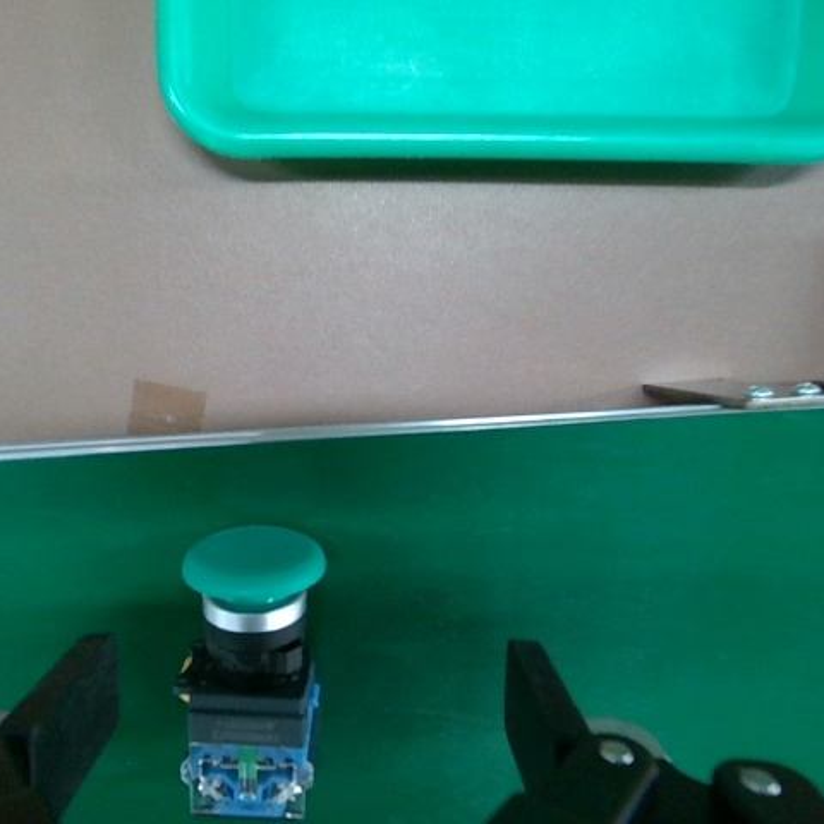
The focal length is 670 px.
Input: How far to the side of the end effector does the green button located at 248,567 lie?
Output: left by 1.9 cm
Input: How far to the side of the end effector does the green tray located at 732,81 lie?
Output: right by 15.1 cm
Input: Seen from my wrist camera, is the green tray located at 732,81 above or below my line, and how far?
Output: up by 17.4 cm
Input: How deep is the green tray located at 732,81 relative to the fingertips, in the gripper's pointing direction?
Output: 10.2 cm
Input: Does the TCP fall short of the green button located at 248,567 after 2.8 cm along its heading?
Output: no
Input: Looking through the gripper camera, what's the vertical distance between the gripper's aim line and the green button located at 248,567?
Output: up by 1.7 cm
